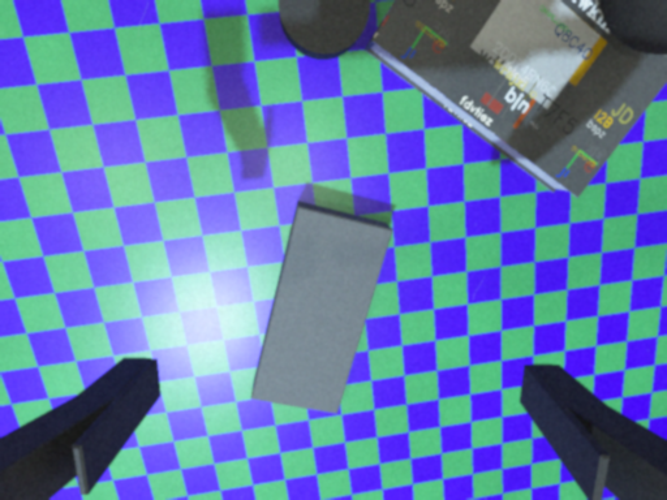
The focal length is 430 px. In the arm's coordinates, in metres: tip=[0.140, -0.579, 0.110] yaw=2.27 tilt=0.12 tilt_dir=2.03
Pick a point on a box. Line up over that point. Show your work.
Box: pixel (319, 307)
Spot straight below the gripper: (319, 277)
Error right in the image ≈ 0.000 m
Error up in the image ≈ -0.017 m
Image right, in the arm's axes = (cos(yaw), sin(yaw)) = (cos(2.27), sin(2.27)) = (-0.644, 0.765)
Image up, in the arm's axes = (-sin(yaw), cos(yaw)) = (-0.765, -0.644)
Move = error right × image right + error up × image up = 0.000 × (-0.644, 0.765) + (-0.017) × (-0.765, -0.644) = (0.013, 0.011) m
Goal = tip + move = (0.140, -0.579) + (0.013, 0.011) = (0.153, -0.568) m
Distance to move = √(0.013² + 0.011²) = 0.017 m
Lined up before the move (within 0.02 m)? 0.017 < 0.02, so yes
